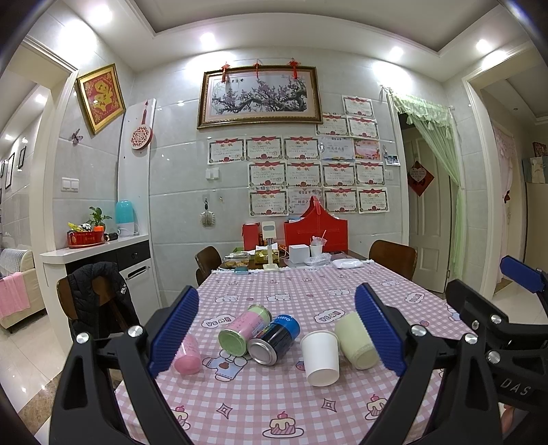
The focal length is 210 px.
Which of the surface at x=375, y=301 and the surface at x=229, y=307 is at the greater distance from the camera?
the surface at x=229, y=307
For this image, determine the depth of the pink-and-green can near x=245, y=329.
38.4 centimetres
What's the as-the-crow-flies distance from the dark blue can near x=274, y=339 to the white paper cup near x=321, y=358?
9.6 centimetres
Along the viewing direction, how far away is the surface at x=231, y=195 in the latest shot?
148.7 centimetres
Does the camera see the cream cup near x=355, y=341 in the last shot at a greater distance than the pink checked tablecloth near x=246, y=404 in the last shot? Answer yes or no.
yes
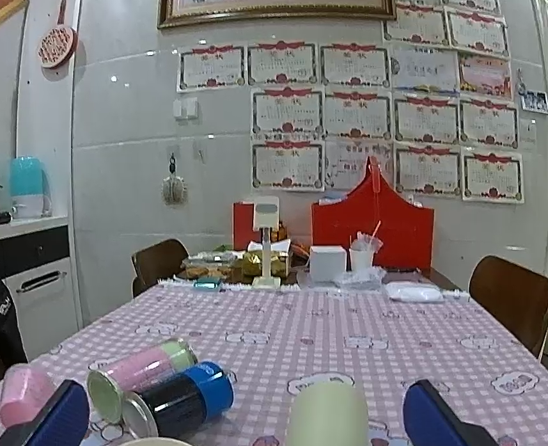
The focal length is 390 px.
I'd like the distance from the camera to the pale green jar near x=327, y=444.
27.3 centimetres
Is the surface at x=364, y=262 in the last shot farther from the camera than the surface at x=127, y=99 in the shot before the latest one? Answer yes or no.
no
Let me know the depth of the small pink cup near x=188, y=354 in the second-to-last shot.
30.0 centimetres
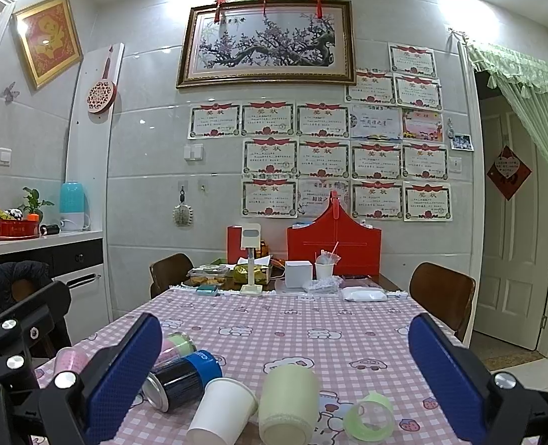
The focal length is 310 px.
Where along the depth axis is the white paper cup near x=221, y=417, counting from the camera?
29.6 centimetres
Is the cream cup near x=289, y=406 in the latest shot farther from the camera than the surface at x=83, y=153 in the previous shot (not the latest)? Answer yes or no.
no
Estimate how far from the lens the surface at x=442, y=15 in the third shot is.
139.9 centimetres
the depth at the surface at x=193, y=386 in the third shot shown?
38.0 centimetres
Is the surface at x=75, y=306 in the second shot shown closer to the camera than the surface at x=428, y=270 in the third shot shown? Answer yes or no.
no
